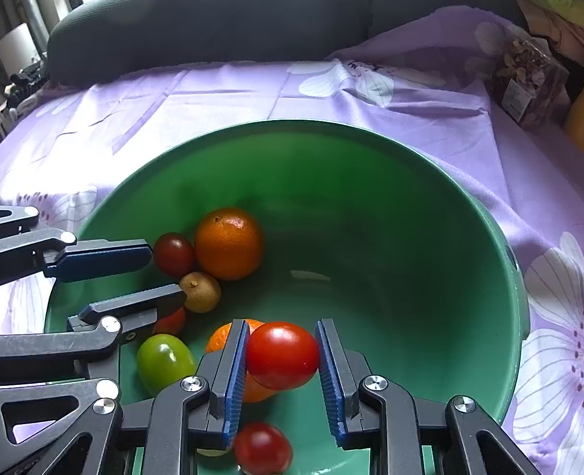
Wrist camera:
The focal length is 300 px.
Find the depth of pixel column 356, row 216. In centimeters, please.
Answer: 18.0
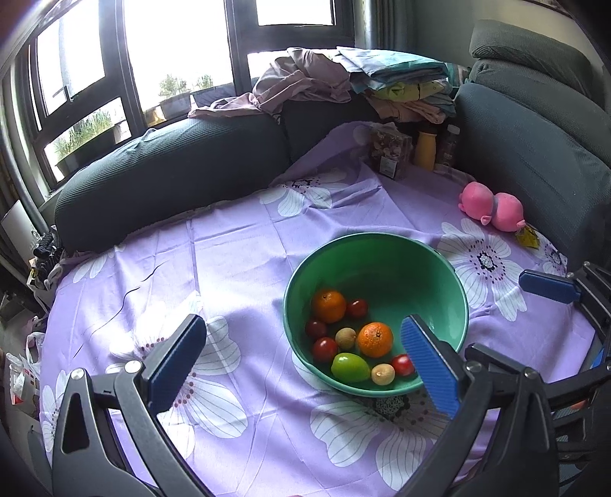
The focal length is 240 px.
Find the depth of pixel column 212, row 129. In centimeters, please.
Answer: 50.1
